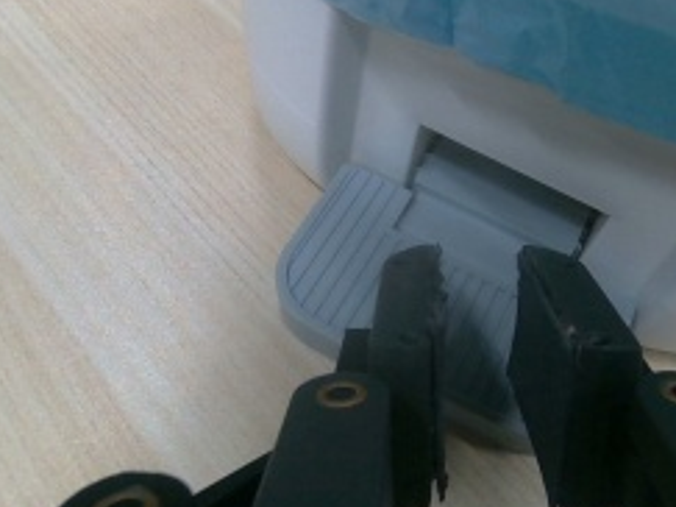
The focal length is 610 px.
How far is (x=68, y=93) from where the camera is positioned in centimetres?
16.1

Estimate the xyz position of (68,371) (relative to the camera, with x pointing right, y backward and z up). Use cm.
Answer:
(-4.8, -11.7, -2.2)

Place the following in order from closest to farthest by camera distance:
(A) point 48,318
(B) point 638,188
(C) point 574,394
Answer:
1. (C) point 574,394
2. (B) point 638,188
3. (A) point 48,318

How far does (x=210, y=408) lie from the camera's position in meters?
0.115

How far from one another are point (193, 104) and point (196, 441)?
0.295ft

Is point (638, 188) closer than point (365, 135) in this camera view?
Yes

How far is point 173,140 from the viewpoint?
15.5 cm

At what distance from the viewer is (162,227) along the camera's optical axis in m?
0.139

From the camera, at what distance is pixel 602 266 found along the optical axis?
10.0cm

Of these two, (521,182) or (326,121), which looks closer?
(521,182)

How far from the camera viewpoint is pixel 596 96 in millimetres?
83

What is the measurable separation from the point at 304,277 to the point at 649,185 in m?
0.061

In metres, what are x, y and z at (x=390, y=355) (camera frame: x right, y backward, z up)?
(0.006, -0.070, -0.012)

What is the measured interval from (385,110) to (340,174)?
0.016 meters

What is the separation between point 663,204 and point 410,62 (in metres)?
0.052

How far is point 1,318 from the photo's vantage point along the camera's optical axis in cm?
12.3

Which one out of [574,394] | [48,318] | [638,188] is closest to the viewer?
[574,394]

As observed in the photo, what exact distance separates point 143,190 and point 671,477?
123mm

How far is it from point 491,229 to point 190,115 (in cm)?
9.1

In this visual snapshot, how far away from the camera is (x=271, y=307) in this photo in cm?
13.0

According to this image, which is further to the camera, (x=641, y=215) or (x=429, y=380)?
(x=641, y=215)

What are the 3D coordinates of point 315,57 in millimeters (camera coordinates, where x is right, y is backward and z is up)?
(-4, -114, 36)

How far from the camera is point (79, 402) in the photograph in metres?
0.114
